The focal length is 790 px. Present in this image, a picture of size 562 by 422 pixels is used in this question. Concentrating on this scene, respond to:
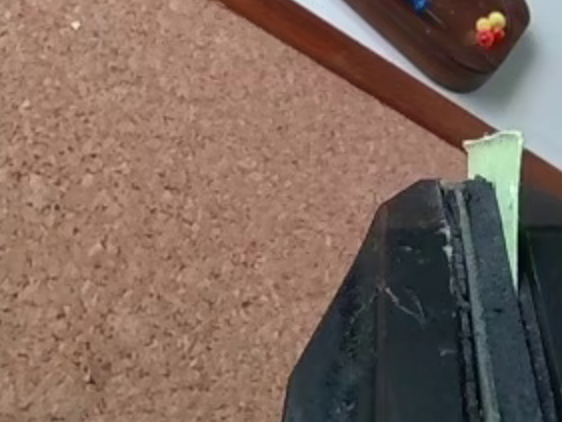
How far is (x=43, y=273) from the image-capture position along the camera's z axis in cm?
16.1

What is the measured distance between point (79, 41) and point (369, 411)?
0.15m

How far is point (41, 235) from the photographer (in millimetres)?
165

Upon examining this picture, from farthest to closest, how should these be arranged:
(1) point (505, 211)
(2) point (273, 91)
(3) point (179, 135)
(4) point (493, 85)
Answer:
(4) point (493, 85), (2) point (273, 91), (3) point (179, 135), (1) point (505, 211)

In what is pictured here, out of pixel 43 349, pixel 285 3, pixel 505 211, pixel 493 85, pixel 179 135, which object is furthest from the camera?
pixel 493 85

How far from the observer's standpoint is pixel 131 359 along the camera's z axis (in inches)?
6.30

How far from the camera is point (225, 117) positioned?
0.21m

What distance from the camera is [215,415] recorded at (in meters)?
0.16

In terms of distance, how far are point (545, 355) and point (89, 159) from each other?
0.13m

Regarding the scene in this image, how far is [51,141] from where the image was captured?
0.18 m

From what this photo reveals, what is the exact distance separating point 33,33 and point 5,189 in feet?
0.15

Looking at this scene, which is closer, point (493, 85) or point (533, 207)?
point (533, 207)

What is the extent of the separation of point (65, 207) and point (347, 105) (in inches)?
3.84

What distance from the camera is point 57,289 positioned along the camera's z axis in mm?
160

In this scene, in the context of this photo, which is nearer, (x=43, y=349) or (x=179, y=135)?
(x=43, y=349)

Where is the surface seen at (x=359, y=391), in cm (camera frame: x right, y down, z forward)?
(0.7, 1.5, 6.6)

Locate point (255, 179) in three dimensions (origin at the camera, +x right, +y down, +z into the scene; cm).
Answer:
(-0.6, -0.8, 20.0)

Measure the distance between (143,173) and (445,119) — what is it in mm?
113

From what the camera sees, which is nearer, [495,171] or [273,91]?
[495,171]

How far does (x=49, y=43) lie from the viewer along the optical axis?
192 mm

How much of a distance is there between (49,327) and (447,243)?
102 mm

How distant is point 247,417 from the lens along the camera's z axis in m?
0.17

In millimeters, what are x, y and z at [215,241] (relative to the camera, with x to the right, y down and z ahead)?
(-14, 6, 184)
